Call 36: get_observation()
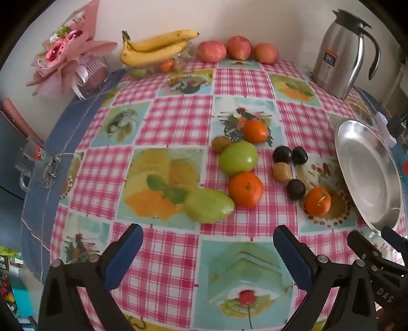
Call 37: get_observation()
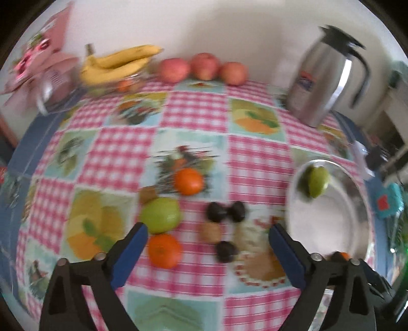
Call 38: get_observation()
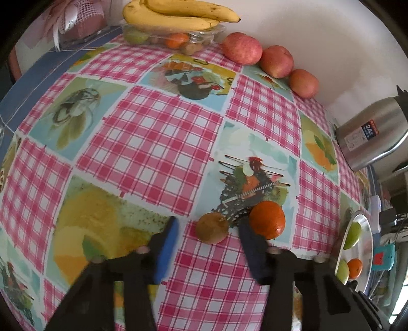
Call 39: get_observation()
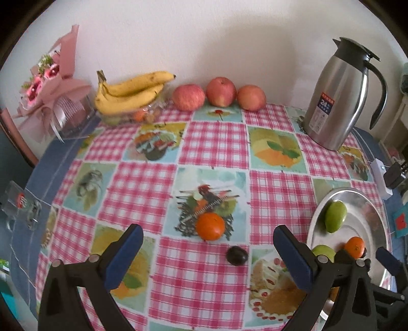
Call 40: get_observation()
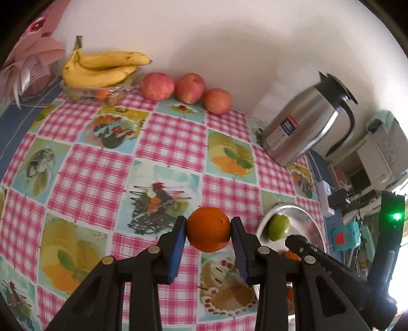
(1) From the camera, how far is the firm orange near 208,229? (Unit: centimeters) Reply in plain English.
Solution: 10.4 cm, roughly.
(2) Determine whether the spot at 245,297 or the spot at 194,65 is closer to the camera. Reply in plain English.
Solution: Looks like the spot at 245,297.
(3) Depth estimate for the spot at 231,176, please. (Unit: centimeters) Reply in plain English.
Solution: It's about 29.5 cm away.
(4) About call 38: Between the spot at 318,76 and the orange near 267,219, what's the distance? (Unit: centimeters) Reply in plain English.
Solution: ~39.0 cm
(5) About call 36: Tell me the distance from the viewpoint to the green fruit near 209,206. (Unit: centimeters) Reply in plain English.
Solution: 15.6 cm, roughly.
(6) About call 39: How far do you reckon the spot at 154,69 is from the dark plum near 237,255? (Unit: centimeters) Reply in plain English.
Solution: My estimate is 46.1 cm.
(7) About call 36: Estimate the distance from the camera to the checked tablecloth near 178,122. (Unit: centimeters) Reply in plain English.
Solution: Its depth is about 25.0 cm.
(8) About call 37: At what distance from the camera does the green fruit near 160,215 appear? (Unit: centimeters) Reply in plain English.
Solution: Looks like 15.8 cm.
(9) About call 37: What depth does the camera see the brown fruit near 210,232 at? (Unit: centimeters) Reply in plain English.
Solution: Close to 16.6 cm.
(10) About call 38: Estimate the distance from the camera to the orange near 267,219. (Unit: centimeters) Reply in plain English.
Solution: Close to 12.1 cm.
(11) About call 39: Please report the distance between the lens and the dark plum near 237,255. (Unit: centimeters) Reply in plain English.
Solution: That's 16.7 cm.
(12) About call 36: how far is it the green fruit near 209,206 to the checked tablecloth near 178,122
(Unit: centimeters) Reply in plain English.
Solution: They're about 16.2 cm apart.
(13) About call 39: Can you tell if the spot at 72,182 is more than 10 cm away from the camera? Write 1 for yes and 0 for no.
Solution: 1
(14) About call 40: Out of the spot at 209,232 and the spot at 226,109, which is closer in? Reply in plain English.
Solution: The spot at 209,232.
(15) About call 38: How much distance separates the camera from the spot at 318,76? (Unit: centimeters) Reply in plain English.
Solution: I'd say 25.1 cm.
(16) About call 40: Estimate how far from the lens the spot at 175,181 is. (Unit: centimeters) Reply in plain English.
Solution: The depth is 24.8 cm.
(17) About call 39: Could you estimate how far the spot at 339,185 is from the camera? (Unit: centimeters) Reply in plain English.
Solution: Around 23.2 cm.
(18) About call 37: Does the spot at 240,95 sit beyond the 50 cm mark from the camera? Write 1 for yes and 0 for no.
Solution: 0
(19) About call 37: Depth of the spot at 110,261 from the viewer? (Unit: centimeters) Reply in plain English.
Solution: I'd estimate 6.2 cm.
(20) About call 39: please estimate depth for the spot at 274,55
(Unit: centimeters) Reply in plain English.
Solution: That's 27.4 cm.
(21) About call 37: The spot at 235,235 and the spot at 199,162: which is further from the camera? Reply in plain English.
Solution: Looks like the spot at 199,162.
